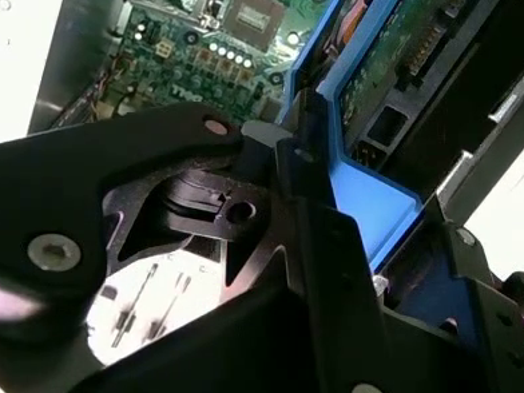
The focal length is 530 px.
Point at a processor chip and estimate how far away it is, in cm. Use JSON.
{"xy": [255, 14], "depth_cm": 40.9}
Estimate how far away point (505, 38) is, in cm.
12.1
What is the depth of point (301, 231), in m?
0.090
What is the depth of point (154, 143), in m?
0.096
